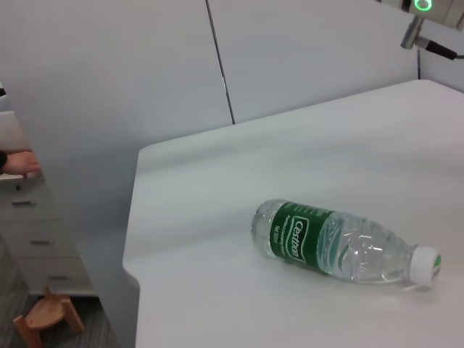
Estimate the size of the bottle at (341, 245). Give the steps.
Physical size: about 17.5 cm
Endpoints: (253, 221), (438, 272)
Apparent size = sqrt((438 - 253)^2 + (272 - 221)^2) = 192 px
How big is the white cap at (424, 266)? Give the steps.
Physical size: about 3.2 cm
Endpoints: (421, 285), (428, 247)
Apparent size = sqrt((428 - 421)^2 + (285 - 247)^2) = 39 px
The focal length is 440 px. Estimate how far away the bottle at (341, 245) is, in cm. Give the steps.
Depth = focal length * physical size / apparent size = 440 * 17.5 / 192 = 40.1 cm
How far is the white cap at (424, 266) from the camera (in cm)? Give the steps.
Depth = focal length * physical size / apparent size = 440 * 3.2 / 39 = 36.1 cm
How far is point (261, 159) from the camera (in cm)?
71.3
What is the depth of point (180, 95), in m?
0.86
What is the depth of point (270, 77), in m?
0.88
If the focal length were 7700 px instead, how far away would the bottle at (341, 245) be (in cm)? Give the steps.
Depth = focal length * physical size / apparent size = 7700 * 17.5 / 192 = 701.8 cm
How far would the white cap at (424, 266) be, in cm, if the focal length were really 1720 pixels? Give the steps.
Depth = focal length * physical size / apparent size = 1720 * 3.2 / 39 = 141.1 cm
